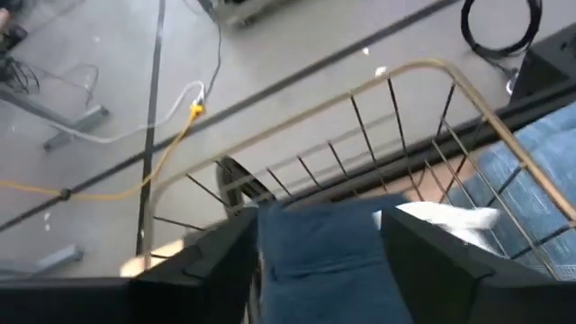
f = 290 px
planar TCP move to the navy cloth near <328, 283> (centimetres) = 2 to the right, 8 down
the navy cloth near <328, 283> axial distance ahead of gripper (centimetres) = 6
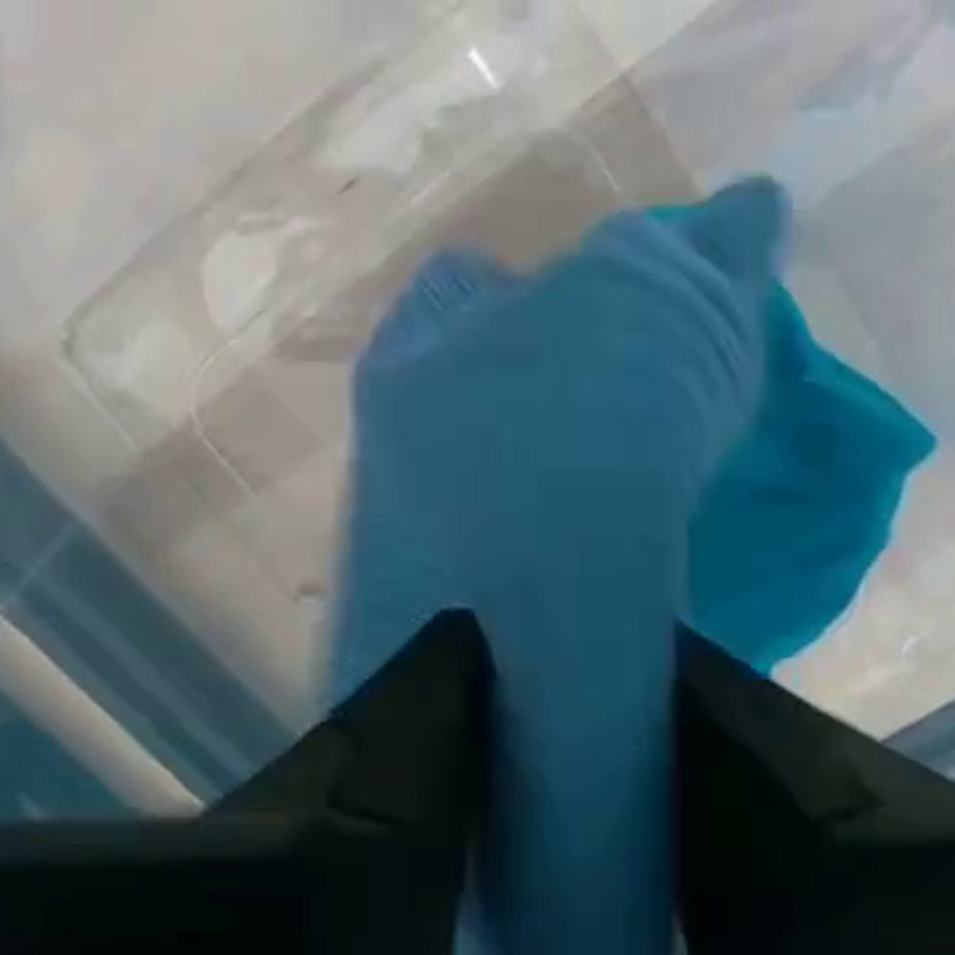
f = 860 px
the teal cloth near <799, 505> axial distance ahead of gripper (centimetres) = 8
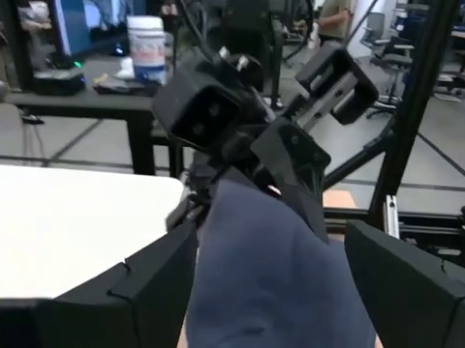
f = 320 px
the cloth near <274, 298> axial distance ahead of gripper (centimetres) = 2
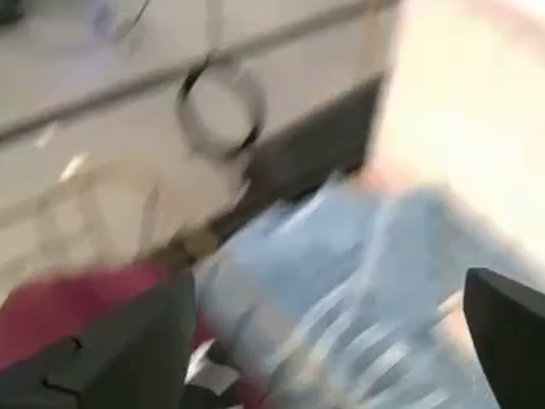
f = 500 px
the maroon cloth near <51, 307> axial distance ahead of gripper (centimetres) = 9
